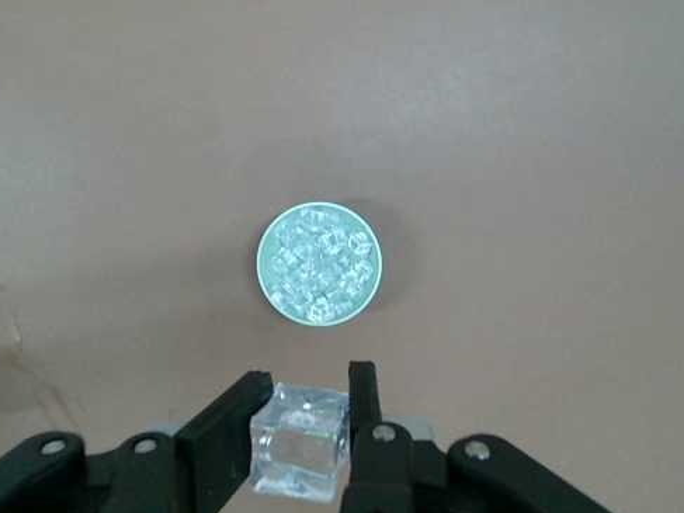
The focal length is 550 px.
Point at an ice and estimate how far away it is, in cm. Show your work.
Position in the image: (320, 266)
Opposite edges: (323, 207), (323, 323)
Size in the image = 323 - 207 = 116 px
True size ≈ 12.7 cm
Distance from the camera = focal length · true size / size in the image = 550 · 12.7 / 116 = 60.2 cm
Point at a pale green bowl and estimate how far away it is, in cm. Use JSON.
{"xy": [266, 262], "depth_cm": 59.9}
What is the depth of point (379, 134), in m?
0.622
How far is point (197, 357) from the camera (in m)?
0.646
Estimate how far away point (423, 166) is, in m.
0.623
